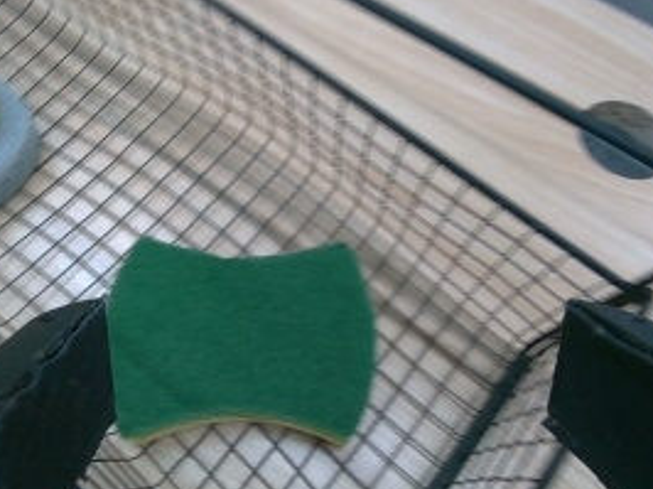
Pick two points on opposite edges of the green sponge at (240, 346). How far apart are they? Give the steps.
Real size ≈ 6.1 cm
Edges: (240, 420), (242, 258)
Size in the image = √((242 - 240)² + (420 - 258)²) = 162 px
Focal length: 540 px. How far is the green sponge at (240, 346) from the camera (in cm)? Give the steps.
Depth = focal length × real size / size in the image = 540 × 6.1 / 162 = 20.3 cm
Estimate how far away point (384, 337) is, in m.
0.228
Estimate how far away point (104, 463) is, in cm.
20.3
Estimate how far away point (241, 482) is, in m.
0.203
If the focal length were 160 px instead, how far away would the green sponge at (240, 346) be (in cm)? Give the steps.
Depth = focal length × real size / size in the image = 160 × 6.1 / 162 = 6.0 cm
